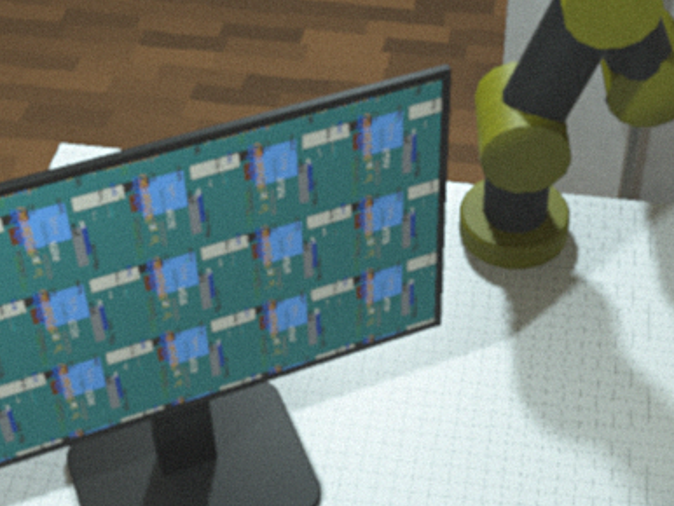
Measured from the camera, the spot at pixel (262, 311) is 123.9 cm away.
Measured from the camera, the monitor seen at (140, 313) is 118.2 cm away.
Measured from the camera, the spot at pixel (563, 236) is 154.7 cm away.
Measured from the camera, the spot at pixel (196, 280) is 117.9 cm away.
